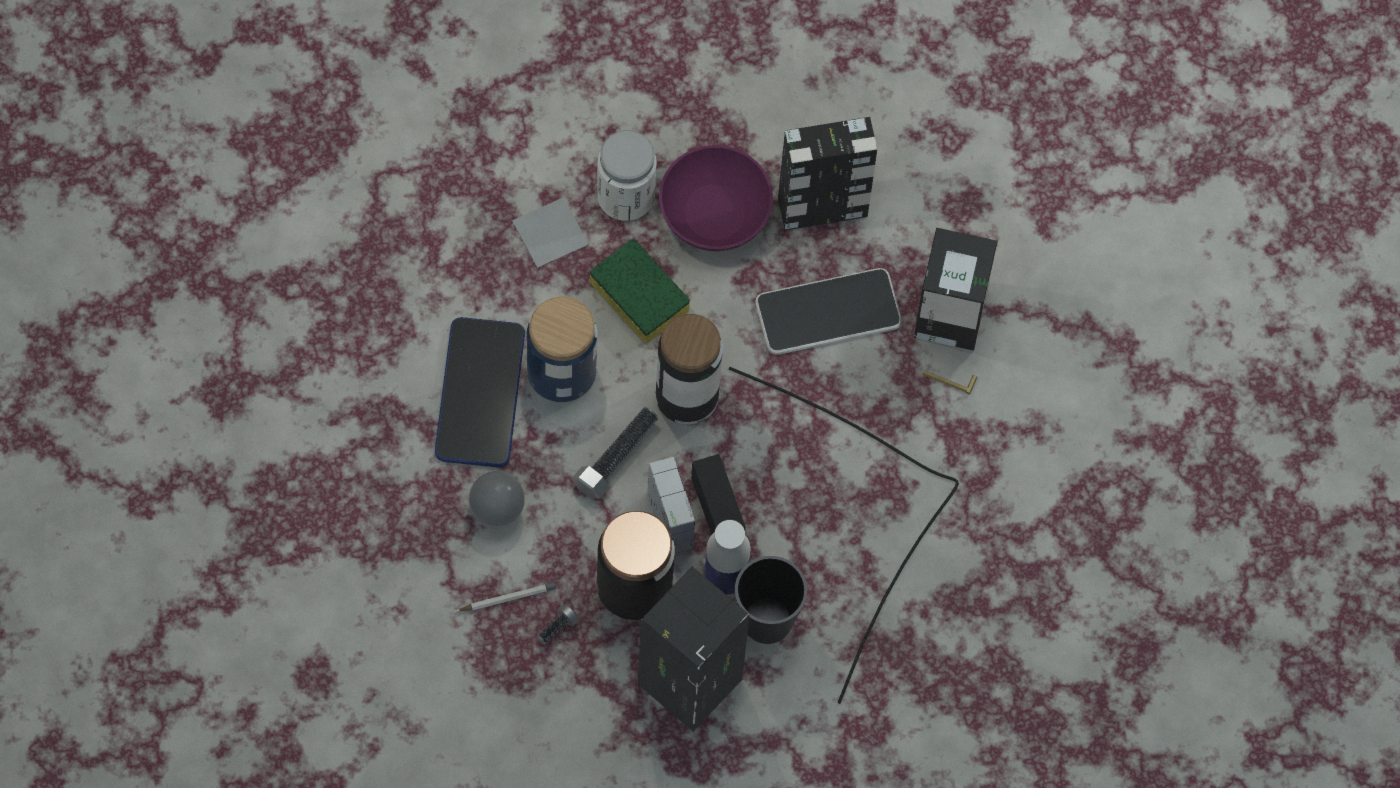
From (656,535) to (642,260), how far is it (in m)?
0.351

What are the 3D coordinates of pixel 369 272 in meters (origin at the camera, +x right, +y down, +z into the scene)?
(-0.341, -0.125, 5.271)

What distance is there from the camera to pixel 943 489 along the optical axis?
5199 millimetres

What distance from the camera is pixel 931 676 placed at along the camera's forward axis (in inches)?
201.68

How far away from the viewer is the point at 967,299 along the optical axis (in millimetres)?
5142

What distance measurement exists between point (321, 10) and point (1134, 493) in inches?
39.29

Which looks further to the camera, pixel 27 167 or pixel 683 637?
pixel 27 167

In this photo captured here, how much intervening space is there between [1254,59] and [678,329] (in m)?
0.736

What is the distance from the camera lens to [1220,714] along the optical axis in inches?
201.43

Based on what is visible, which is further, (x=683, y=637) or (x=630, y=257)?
(x=630, y=257)

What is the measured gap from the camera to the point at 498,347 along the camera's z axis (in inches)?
206.09

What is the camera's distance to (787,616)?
5.138m

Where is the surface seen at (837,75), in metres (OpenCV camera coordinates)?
(0.145, -0.335, 5.372)

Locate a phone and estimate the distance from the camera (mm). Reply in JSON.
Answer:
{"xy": [480, 392], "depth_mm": 5215}

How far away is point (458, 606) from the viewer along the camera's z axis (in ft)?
16.851

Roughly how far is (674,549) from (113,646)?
573 millimetres

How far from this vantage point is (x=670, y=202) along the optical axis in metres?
5.290
